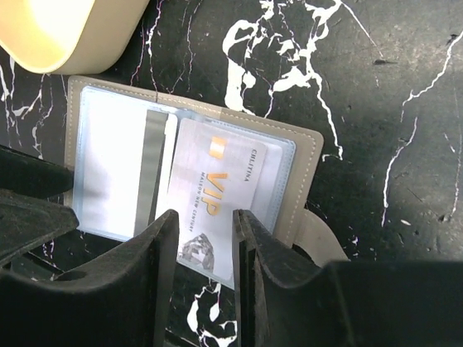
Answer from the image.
(1) am I lined up on the thin pale card at (217, 166) to within 3 cm
(A) No
(B) Yes
Solution: (B) Yes
(2) How far ahead, along the approach direction, is the smooth tan oval tray at (68, 26) from the gripper fingers?
(A) 23.2 cm
(B) 8.0 cm
(C) 13.6 cm
Solution: (C) 13.6 cm
(3) How far ahead of your fingertips is the thin pale card at (217, 166), counting only the way the gripper faces?
(A) 1.9 cm
(B) 3.8 cm
(C) 7.7 cm
Solution: (B) 3.8 cm
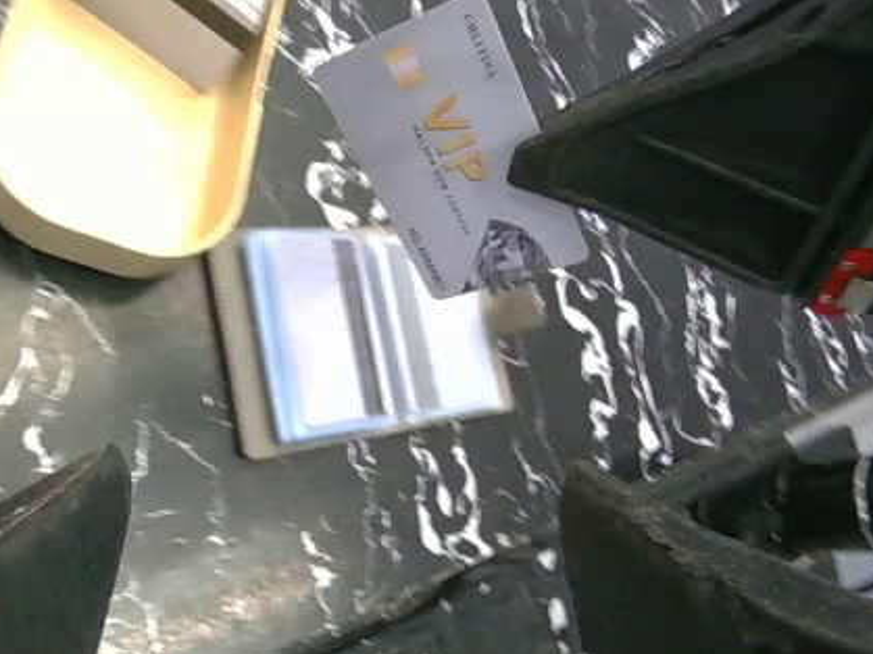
(4) am I lined up on the thin pale card at (428, 98) to within 1 cm
(A) No
(B) Yes
Solution: (A) No
(5) How far ahead, along the approach direction, is the thin pale card at (428, 98) from the gripper fingers?
(A) 11.9 cm
(B) 18.8 cm
Solution: (A) 11.9 cm
(6) How far ahead of your fingertips is the tan tray at (111, 167), counting only the way the gripper faces?
(A) 45.3 cm
(B) 20.7 cm
Solution: (B) 20.7 cm
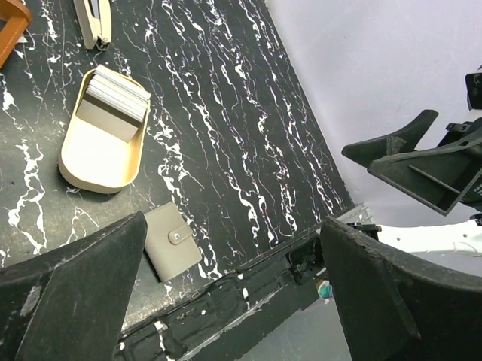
(7) How far ahead, along the approach direction, is the small grey-brown folding card holder at (171, 247) from the gripper fingers?
(A) 13.0 cm
(B) 3.0 cm
(C) 6.2 cm
Solution: (A) 13.0 cm
(8) How far ahead of your fingertips is the tan tray at (98, 162), counting only the way the gripper faces?
(A) 10.4 cm
(B) 22.1 cm
Solution: (B) 22.1 cm
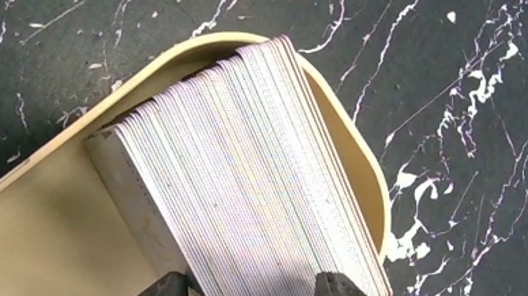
(9) How far ahead, along the approach direction, is the tan tray at (36, 260) from the gripper fingers?
Solution: 2.3 cm.
